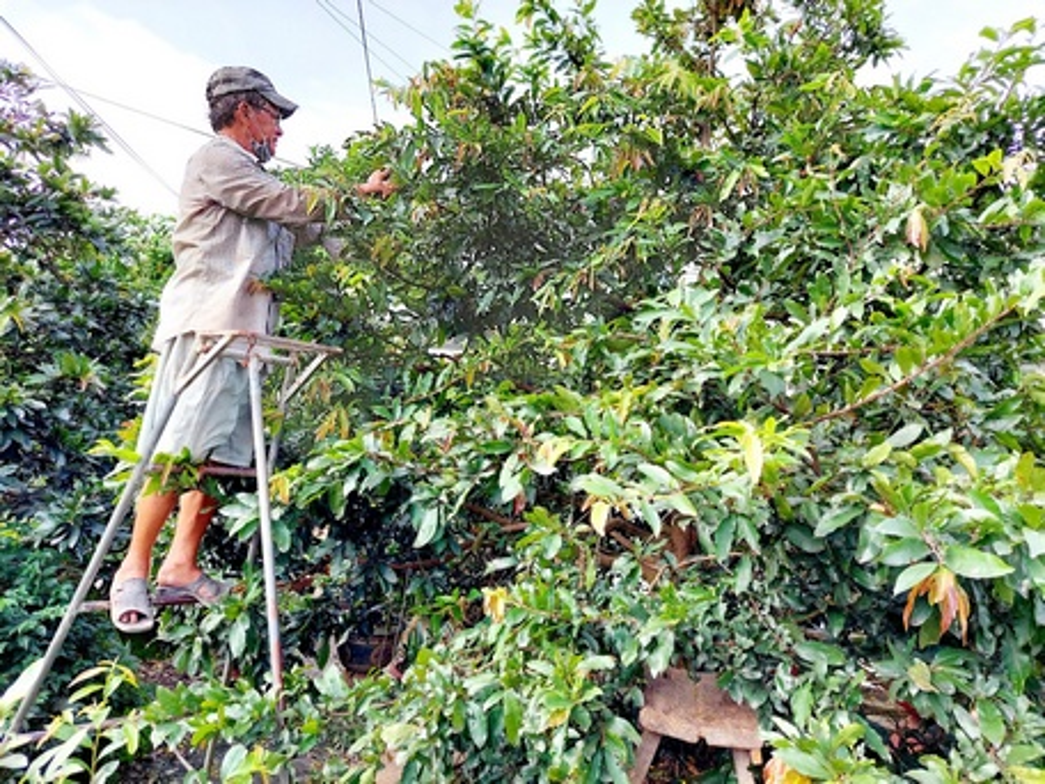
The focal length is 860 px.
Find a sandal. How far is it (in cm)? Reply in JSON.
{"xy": [195, 592], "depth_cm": 251.0}
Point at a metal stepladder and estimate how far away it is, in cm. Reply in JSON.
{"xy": [262, 468], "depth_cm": 230.0}
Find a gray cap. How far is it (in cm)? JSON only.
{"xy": [246, 85], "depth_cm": 265.1}
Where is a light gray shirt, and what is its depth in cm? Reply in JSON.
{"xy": [230, 241], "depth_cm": 265.1}
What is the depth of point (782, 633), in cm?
203.3
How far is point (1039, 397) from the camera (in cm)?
212.3
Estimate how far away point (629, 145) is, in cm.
268.7
